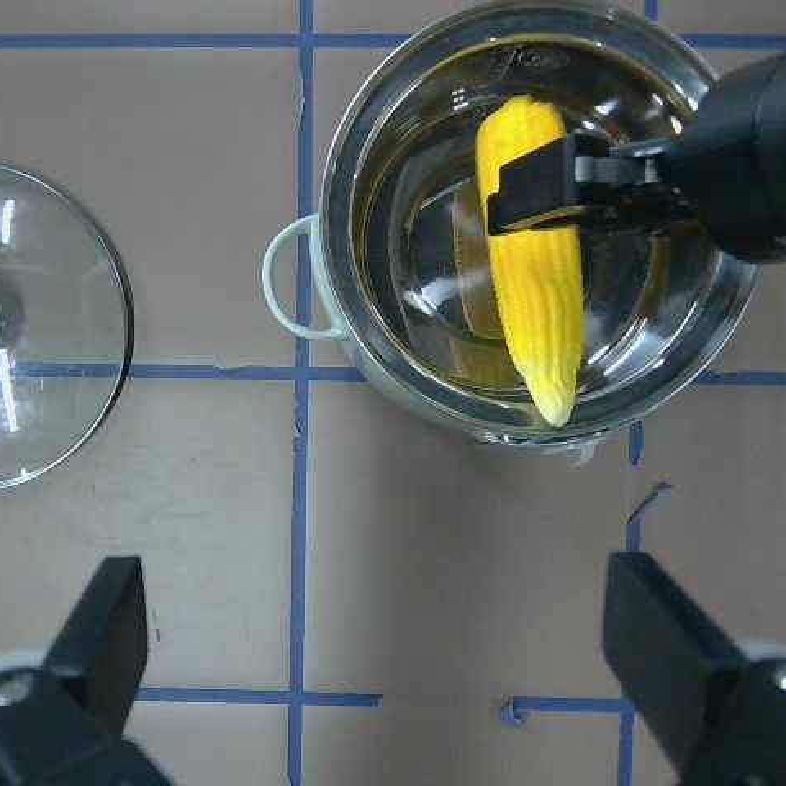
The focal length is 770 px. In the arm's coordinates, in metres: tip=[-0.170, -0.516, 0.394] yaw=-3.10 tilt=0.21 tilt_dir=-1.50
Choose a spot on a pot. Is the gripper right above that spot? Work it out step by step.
Pot: pixel (393, 225)
Spot straight below the gripper: (351, 444)
Gap right in the image: about 0.029 m
Gap up in the image: about 0.147 m
Image right, in the arm's axes = (cos(yaw), sin(yaw)) = (cos(-3.10), sin(-3.10)) = (-0.999, -0.042)
Image up, in the arm's axes = (-sin(yaw), cos(yaw)) = (0.042, -0.999)
Move = gap right * image right + gap up * image up = 0.029 * (-0.999, -0.042) + 0.147 * (0.042, -0.999) = (-0.023, -0.148) m
New position = tip + move = (-0.170, -0.516) + (-0.023, -0.148) = (-0.193, -0.664) m
Distance to move = sqrt((-0.023)^2 + (-0.148)^2) = 0.150 m
Lined up (within 0.02 m)? 0.150 >= 0.02, so no
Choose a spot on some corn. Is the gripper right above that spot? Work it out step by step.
Corn: pixel (536, 266)
Spot straight below the gripper: (351, 444)
Gap right in the image: about 0.096 m
Gap up in the image: about 0.102 m
Image right, in the arm's axes = (cos(yaw), sin(yaw)) = (cos(-3.10), sin(-3.10)) = (-0.999, -0.042)
Image up, in the arm's axes = (-sin(yaw), cos(yaw)) = (0.042, -0.999)
Move = gap right * image right + gap up * image up = 0.096 * (-0.999, -0.042) + 0.102 * (0.042, -0.999) = (-0.092, -0.106) m
New position = tip + move = (-0.170, -0.516) + (-0.092, -0.106) = (-0.262, -0.622) m
Distance to move = sqrt((-0.092)^2 + (-0.106)^2) = 0.140 m
Lined up (within 0.02 m)? 0.140 >= 0.02, so no
